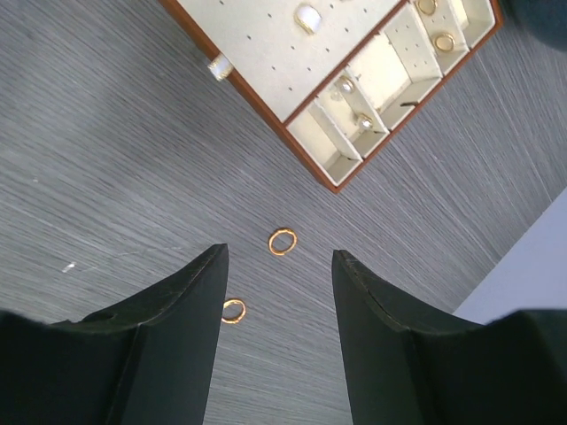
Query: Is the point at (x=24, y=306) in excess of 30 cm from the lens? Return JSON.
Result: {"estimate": false}
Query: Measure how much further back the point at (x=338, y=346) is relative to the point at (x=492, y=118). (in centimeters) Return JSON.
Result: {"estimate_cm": 4.4}
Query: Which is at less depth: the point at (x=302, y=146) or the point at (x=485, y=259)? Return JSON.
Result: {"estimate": "point at (x=302, y=146)"}
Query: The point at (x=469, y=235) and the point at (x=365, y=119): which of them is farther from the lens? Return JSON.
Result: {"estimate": "point at (x=469, y=235)"}
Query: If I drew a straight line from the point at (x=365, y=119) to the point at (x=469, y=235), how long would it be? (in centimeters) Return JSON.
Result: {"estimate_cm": 19.5}
